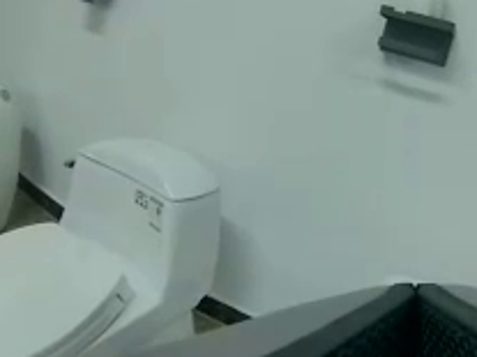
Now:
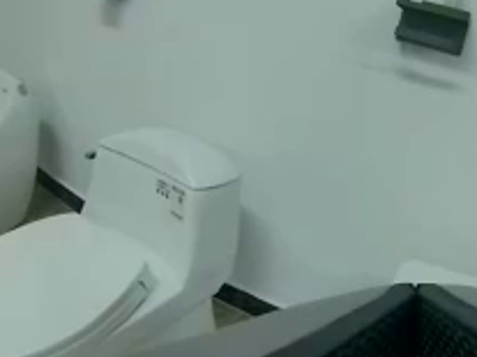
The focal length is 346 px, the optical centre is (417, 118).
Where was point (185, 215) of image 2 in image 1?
[163, 226]
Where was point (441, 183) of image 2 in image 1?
[424, 195]
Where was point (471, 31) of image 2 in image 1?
[456, 42]
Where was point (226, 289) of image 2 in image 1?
[207, 301]
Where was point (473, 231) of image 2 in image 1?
[457, 245]
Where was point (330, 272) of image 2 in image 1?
[313, 286]
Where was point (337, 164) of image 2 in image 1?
[319, 176]
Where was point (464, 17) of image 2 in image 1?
[449, 28]
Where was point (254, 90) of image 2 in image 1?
[236, 100]
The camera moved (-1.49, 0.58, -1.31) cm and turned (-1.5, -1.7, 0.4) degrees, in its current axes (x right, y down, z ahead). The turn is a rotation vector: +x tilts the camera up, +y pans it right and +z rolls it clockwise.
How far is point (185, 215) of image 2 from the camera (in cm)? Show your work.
Match in image 1: (163, 226)
Lens distortion: too large to triangulate
Depth ≈ 67.0 cm
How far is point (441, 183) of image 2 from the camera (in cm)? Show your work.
Match in image 1: (424, 195)
Lens distortion: small
Corrected for the turn = (424, 195) rotated by (1.5, 1.7, -0.4) degrees = (435, 186)
Disparity in x = 435 - 441 = -6 px, too small to triangulate
Depth ≈ 88.1 cm
